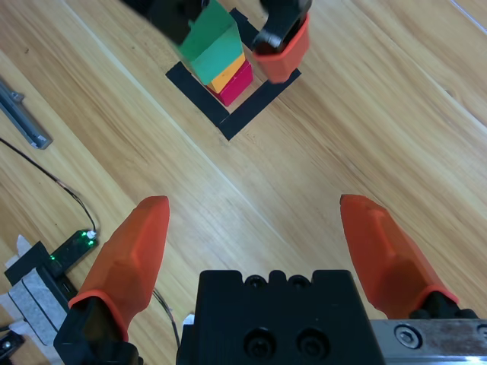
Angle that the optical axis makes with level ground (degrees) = 83
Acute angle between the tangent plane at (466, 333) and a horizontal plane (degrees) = 45
